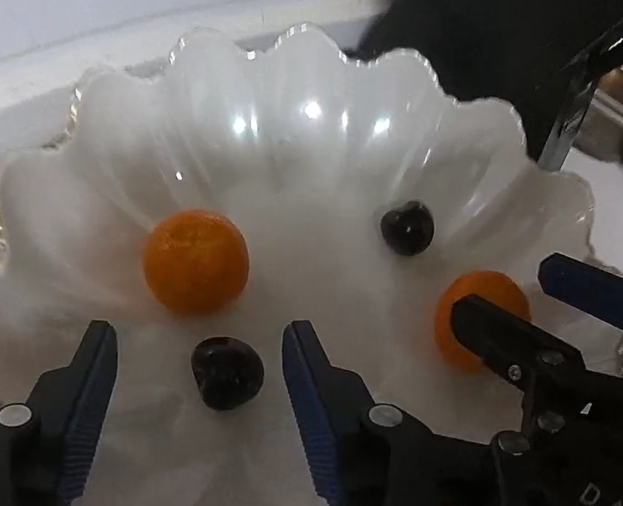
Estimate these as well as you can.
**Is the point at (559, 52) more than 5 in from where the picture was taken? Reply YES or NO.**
YES.

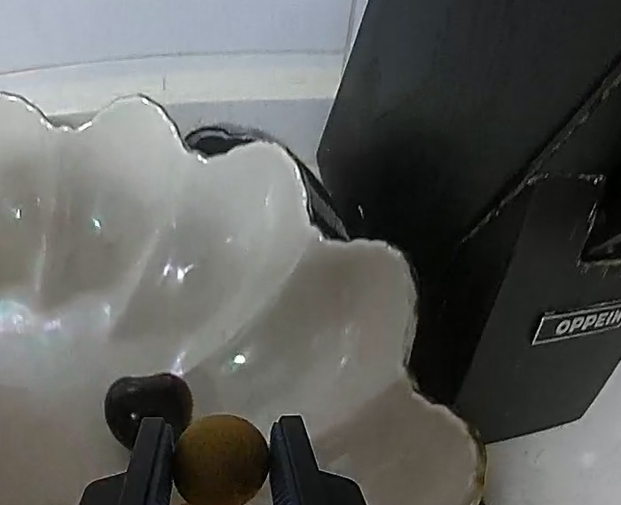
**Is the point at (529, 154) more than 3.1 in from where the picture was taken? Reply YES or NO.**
YES.

